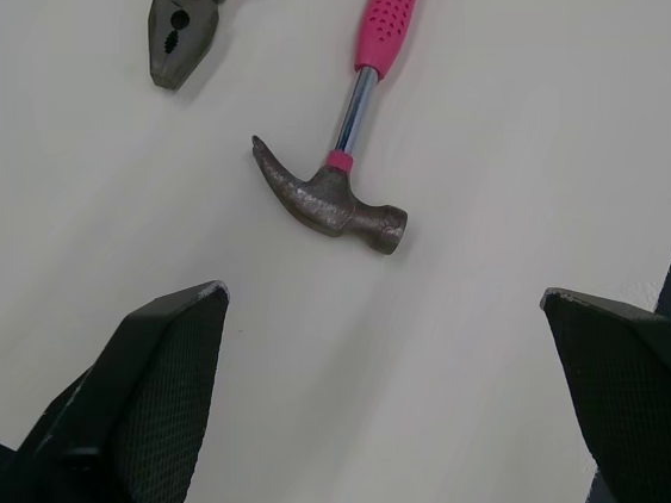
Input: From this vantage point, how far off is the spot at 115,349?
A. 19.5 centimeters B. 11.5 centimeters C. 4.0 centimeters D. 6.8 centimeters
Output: D
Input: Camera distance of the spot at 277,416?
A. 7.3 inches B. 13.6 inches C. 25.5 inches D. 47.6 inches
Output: A
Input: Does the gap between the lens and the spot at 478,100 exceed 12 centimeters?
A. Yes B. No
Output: A
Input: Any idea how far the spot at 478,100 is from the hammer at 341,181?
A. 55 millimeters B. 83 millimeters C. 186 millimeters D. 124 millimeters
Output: B
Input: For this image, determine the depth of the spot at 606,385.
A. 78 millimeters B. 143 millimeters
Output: A
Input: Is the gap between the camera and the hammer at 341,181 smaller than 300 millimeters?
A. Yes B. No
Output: A
